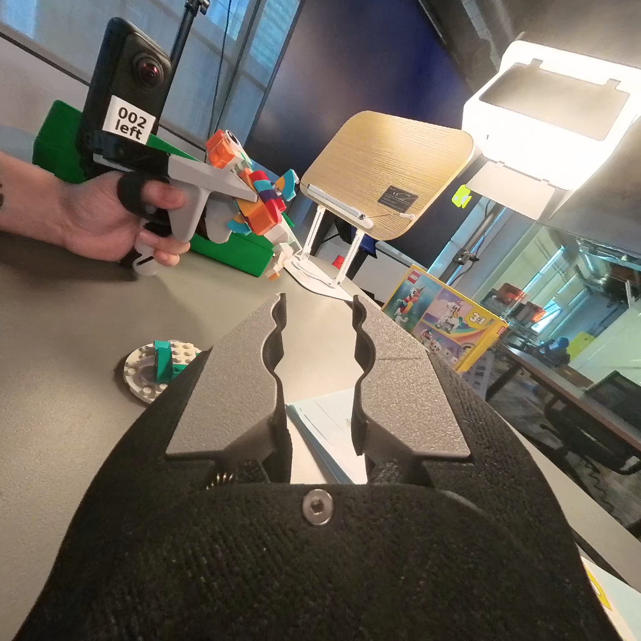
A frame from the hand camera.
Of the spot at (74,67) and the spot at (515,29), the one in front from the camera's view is the spot at (74,67).
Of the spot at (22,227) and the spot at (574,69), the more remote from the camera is the spot at (574,69).
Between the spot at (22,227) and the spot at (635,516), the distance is 4331 mm.
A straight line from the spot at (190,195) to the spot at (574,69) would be 546 mm long.
